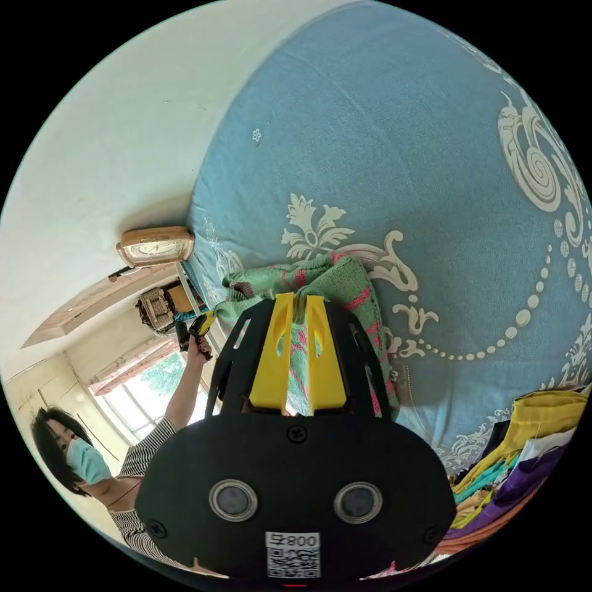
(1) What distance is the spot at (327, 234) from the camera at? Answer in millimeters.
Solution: Its depth is about 272 mm.
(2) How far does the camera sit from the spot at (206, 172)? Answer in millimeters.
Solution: 439 mm from the camera.
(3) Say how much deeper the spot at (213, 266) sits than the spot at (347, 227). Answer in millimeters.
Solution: That's about 540 mm.
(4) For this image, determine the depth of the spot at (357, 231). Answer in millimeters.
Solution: Looks like 233 mm.
